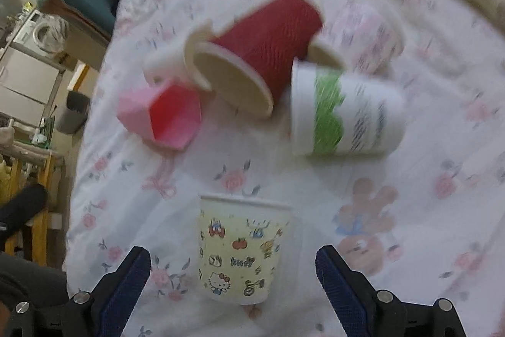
The yellow cartoon-print paper cup less wide than 1.3 in?
1) Yes 2) No
Answer: 2) No
